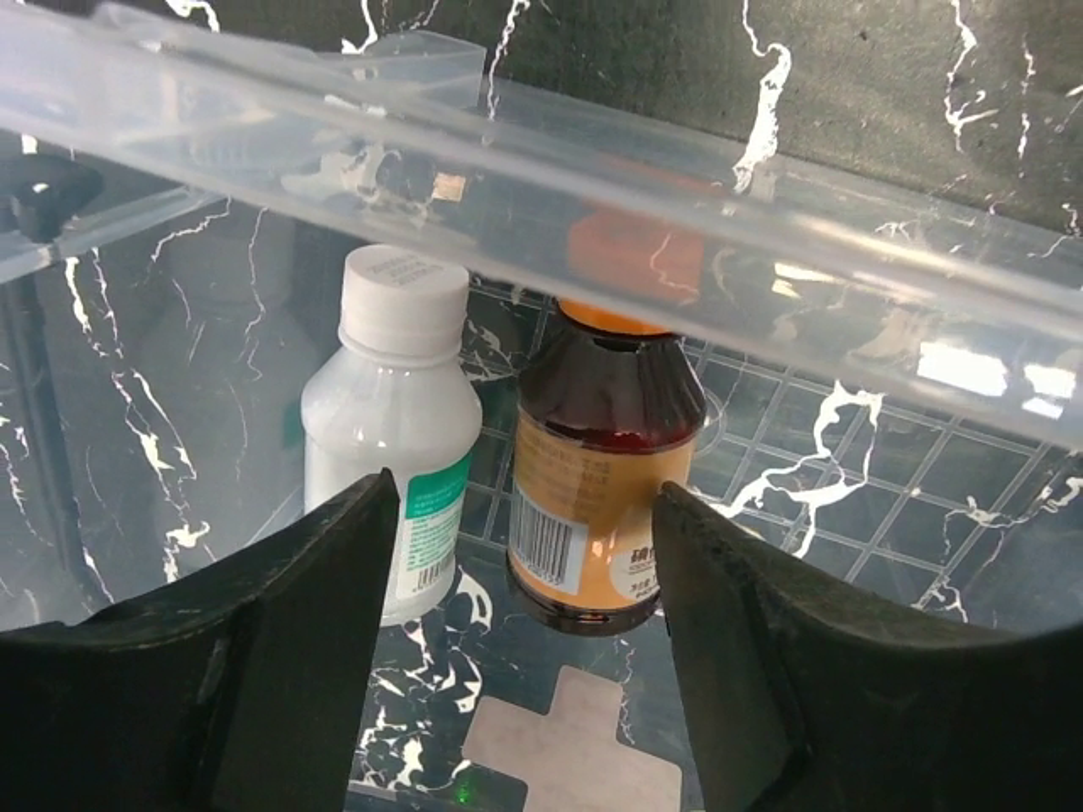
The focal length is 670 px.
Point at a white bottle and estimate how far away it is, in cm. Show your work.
Location: (393, 405)
Edges: (303, 420), (469, 451)
Apparent size = √((469 - 303)² + (451 - 420)²) = 169 px
True size ≈ 4.1 cm
Distance from the camera = focal length · true size / apparent size = 670 · 4.1 / 169 = 16.3 cm
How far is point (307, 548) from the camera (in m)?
0.10
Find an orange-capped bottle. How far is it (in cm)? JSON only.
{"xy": [611, 396], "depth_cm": 14.2}
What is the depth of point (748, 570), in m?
0.09
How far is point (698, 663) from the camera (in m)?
0.11
